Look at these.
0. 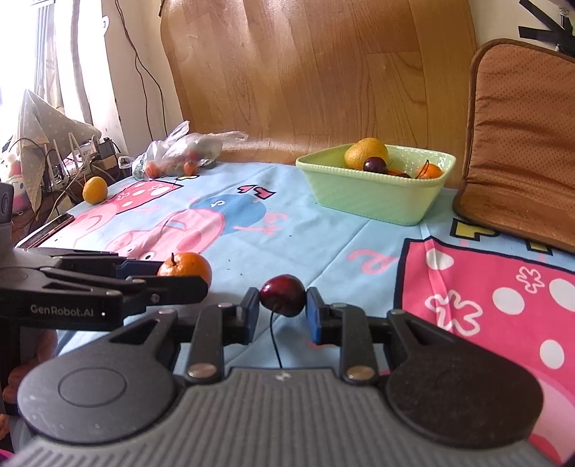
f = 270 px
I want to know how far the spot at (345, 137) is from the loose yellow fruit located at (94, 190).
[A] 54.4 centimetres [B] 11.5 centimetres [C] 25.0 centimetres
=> A
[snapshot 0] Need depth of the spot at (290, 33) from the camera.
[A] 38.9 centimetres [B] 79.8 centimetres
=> A
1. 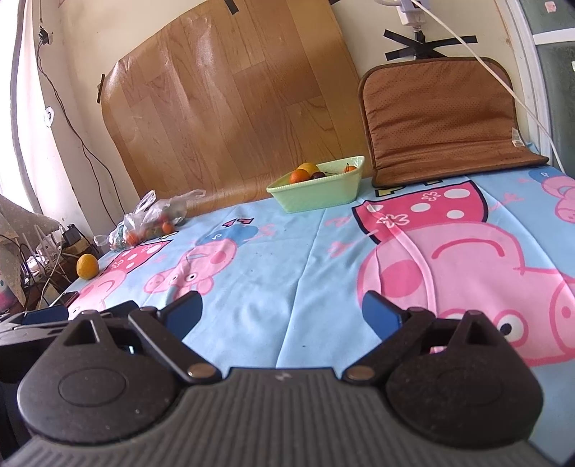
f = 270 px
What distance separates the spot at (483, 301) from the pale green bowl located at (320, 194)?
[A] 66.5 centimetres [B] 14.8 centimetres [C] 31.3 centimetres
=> C
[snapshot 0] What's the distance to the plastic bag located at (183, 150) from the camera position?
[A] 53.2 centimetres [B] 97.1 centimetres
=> A
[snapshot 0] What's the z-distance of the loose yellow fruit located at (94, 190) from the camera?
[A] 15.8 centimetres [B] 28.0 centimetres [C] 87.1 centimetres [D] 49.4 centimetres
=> D
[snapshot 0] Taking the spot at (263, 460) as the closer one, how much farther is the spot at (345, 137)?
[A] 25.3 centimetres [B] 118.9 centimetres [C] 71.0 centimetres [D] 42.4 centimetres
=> D
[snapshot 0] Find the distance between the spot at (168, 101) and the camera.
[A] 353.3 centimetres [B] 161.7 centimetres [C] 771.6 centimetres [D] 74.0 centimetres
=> D
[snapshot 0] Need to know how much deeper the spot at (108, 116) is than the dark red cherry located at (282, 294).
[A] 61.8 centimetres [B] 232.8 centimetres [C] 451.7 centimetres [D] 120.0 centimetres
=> A
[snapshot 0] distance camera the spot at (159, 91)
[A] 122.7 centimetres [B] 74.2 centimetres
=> B
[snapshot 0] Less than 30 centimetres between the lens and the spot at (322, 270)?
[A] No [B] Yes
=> B
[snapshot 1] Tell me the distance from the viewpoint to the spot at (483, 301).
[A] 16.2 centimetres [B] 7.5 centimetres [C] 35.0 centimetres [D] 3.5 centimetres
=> A
